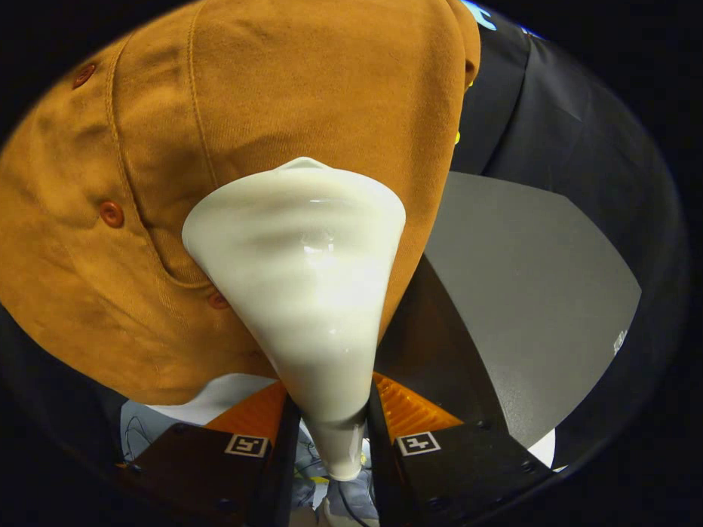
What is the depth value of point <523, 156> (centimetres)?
67.3 cm

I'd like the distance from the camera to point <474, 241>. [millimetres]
222 mm

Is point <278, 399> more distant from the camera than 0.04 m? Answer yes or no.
yes

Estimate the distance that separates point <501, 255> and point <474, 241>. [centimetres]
3.4 cm

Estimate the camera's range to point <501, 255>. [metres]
0.214 m

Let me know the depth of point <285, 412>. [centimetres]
9.1 cm

